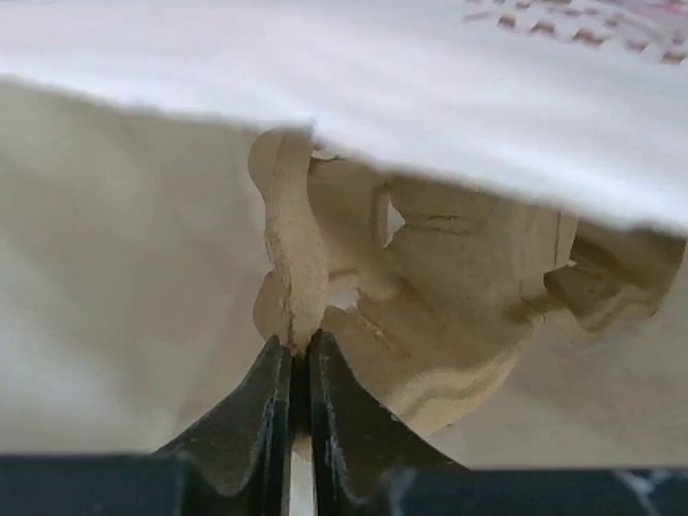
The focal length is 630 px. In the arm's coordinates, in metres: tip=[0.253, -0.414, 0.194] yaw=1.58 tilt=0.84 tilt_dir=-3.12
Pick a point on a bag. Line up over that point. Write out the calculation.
Bag: at (15, 269)
Spot straight below the gripper: (312, 296)
Offset right in the picture ≈ -0.147 m
Offset up in the picture ≈ 0.015 m
Picture right, in the arm's axes = (cos(yaw), sin(yaw)) = (cos(1.58), sin(1.58)) = (-0.009, 1.000)
Picture up, in the arm's axes = (-sin(yaw), cos(yaw)) = (-1.000, -0.009)
Move = offset right * picture right + offset up * picture up = -0.147 * (-0.009, 1.000) + 0.015 * (-1.000, -0.009) = (-0.014, -0.147) m
Target = tip + move = (0.253, -0.414) + (-0.014, -0.147) = (0.239, -0.561) m
Distance to move = sqrt((-0.014)^2 + (-0.147)^2) = 0.148 m
Lined up before moving (within 0.02 m)? 0.148 >= 0.02, so no
